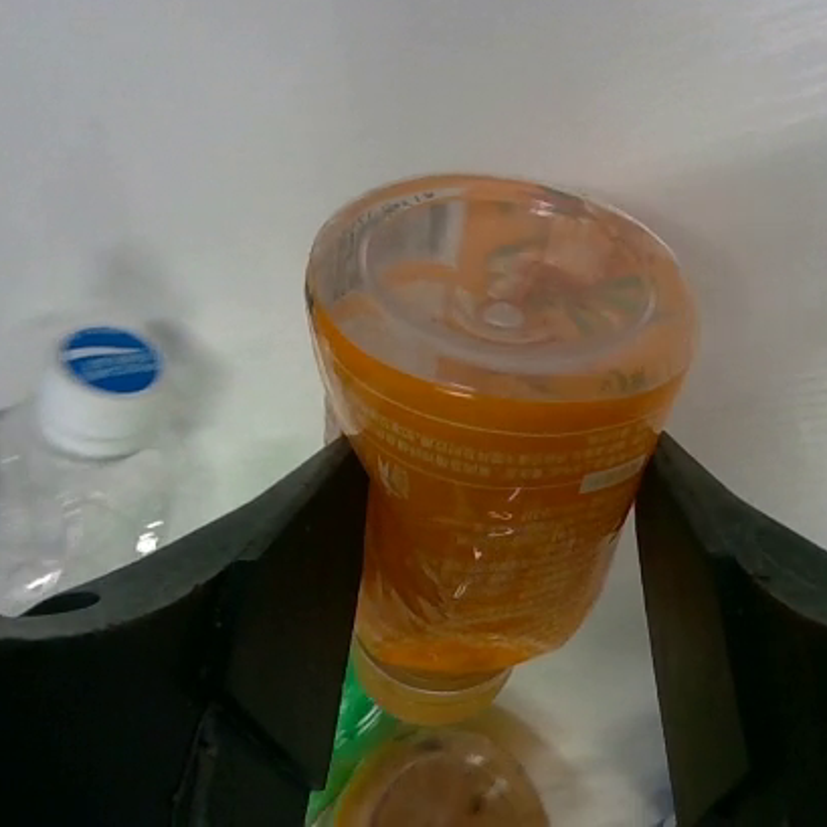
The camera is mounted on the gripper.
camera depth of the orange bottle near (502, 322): 5.1 in
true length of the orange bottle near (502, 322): 3.8 in
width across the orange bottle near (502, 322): 1.9 in
